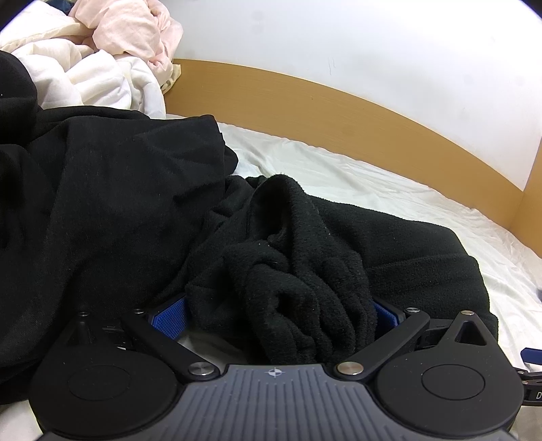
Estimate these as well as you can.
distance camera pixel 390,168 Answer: Around 0.873 m
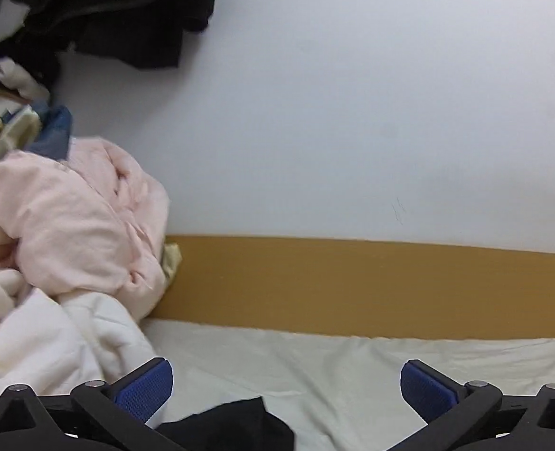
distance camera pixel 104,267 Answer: Around 0.357 m
